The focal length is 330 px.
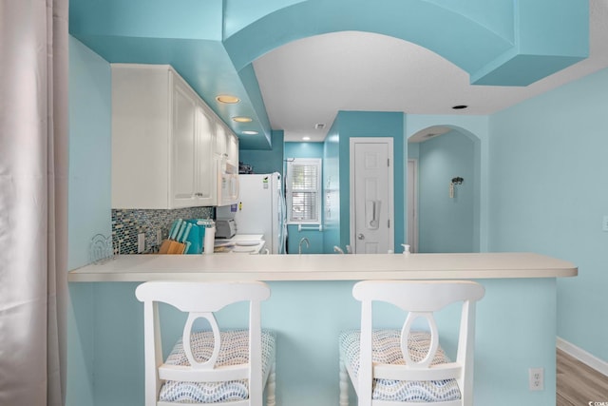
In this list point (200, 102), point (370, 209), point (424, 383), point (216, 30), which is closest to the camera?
point (424, 383)

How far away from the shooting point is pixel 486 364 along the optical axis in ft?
5.46

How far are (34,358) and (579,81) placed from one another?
407 centimetres

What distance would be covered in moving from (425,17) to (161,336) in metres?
1.98

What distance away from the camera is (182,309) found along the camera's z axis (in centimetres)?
102

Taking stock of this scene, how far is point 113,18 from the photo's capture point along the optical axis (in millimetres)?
1399

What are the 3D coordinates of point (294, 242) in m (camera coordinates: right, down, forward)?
(-0.16, 0.73, 5.94)

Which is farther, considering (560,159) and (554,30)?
(560,159)

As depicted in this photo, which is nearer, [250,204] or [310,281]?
[310,281]

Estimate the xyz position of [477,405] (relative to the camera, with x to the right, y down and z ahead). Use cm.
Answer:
(89, 104, 167)

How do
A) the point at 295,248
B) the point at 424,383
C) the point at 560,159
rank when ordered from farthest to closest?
the point at 295,248
the point at 560,159
the point at 424,383

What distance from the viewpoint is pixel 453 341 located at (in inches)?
65.0

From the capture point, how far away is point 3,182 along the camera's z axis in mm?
928

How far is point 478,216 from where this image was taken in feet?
14.2

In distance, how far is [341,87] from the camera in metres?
3.14

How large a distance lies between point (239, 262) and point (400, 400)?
3.02 feet

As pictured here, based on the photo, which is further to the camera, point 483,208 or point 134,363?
point 483,208

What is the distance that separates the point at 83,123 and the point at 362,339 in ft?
5.13

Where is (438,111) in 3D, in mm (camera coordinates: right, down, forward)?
(1678, -1138, 4062)

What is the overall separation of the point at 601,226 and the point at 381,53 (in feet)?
7.51

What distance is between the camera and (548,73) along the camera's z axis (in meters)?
1.74

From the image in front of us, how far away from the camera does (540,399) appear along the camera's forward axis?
1.68 m

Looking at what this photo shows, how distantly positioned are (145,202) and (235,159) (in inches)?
83.3
